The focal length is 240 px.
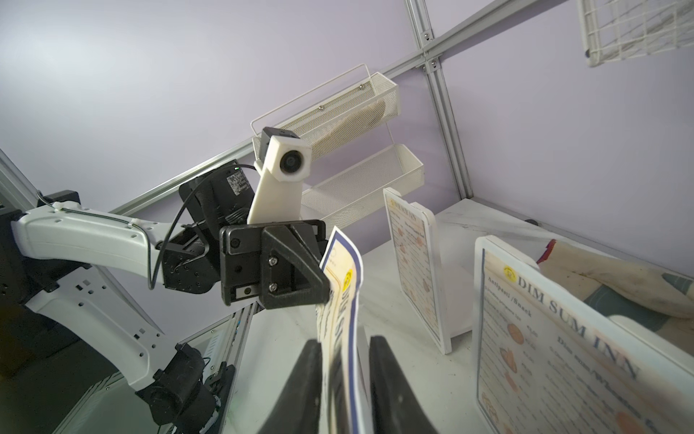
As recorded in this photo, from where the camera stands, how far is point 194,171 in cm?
60.7

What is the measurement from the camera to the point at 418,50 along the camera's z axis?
0.613 meters

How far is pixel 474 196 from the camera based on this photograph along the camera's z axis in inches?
28.80

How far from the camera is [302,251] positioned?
18.9 centimetres

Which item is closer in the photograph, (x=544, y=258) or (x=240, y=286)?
(x=240, y=286)

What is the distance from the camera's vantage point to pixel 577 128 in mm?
385

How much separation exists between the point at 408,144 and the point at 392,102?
7.93 inches

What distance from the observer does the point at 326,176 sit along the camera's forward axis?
2.197 feet

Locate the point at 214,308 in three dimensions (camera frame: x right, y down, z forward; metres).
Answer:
(-0.391, 0.274, 0.742)

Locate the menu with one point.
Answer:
(343,300)

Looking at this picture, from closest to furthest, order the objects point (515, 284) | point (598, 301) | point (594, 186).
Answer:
point (515, 284)
point (598, 301)
point (594, 186)

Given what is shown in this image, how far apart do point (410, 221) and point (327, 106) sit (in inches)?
15.47

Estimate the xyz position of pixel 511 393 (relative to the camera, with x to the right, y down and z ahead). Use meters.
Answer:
(0.157, 0.157, 0.225)

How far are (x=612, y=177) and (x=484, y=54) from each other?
0.994 feet

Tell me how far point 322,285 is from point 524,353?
17.9cm

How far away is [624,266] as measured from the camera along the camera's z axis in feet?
1.128

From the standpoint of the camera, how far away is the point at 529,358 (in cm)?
19.5

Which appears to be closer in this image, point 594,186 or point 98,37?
point 594,186
